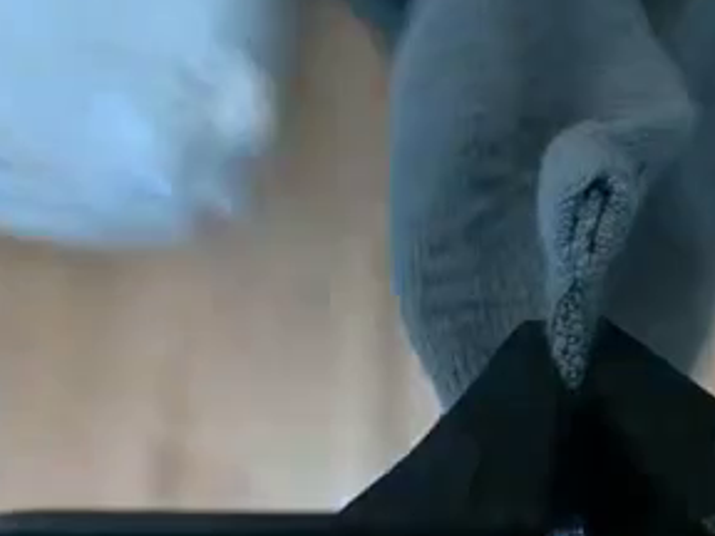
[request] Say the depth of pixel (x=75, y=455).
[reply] Roughly 0.375 meters.
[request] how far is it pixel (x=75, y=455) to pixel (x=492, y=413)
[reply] Roughly 0.334 meters.
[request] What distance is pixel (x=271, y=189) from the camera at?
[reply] Roughly 0.392 meters.
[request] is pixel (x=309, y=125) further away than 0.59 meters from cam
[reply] Nope.
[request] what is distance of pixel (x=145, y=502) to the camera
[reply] Roughly 0.371 meters.
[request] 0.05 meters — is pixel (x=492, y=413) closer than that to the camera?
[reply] Nope.
